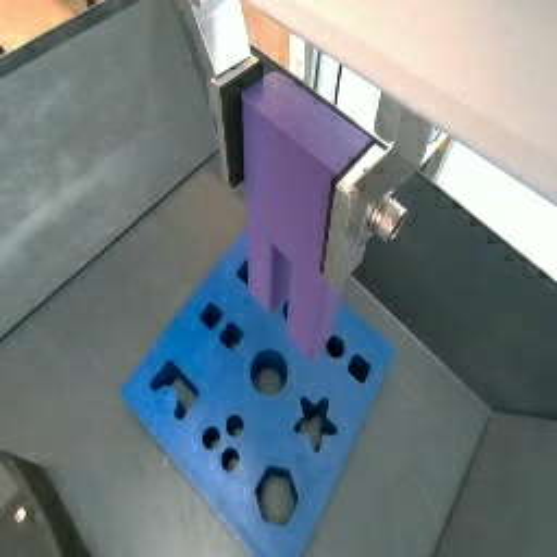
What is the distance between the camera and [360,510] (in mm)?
380

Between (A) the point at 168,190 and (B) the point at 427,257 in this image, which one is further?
(A) the point at 168,190

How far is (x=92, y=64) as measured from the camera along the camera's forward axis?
0.488 metres

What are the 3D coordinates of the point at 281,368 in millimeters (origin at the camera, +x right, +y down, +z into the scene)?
(12, 83, 418)

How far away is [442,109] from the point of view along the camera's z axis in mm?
68

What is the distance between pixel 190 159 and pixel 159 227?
10.6 cm

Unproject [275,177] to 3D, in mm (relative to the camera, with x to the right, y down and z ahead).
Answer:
(1, -31, 139)

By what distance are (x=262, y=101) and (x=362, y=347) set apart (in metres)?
0.318

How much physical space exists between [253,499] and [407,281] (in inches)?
10.94

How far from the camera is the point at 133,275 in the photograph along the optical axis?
494 mm

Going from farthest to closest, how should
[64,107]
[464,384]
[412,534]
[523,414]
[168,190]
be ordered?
[168,190] → [64,107] → [464,384] → [523,414] → [412,534]

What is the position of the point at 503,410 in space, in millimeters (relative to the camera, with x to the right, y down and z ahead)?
(287, 122, 416)

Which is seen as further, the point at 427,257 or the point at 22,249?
the point at 22,249

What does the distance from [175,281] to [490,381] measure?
0.427 m

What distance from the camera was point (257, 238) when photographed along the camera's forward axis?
172mm

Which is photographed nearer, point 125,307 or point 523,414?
point 523,414

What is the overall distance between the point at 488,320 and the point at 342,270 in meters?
0.344

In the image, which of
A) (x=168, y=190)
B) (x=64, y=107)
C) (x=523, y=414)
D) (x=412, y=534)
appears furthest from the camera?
(x=168, y=190)

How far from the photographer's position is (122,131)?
51.3cm

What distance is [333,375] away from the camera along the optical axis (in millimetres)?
390

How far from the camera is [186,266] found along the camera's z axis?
19.74 inches

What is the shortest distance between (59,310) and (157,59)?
1.056ft

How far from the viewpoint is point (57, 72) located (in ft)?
1.532
